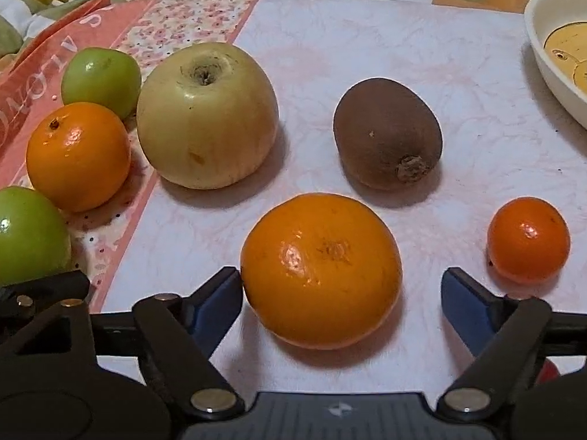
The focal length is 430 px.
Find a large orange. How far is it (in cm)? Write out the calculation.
Position in the image: (320, 261)
Edges: (279, 205), (364, 336)
Span in the image = √((364 − 279)² + (336 − 205)²) = 156 px
True span ≈ 5.6 cm
Distance = focal length × true span ÷ span in the image = 430 × 5.6 ÷ 156 = 15.4 cm
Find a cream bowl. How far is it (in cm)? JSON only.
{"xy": [556, 8], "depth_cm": 28.0}
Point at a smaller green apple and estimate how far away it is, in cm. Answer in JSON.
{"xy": [99, 76], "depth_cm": 21.9}
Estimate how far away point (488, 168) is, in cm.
21.6
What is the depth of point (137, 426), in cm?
4.8
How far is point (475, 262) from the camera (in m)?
0.183
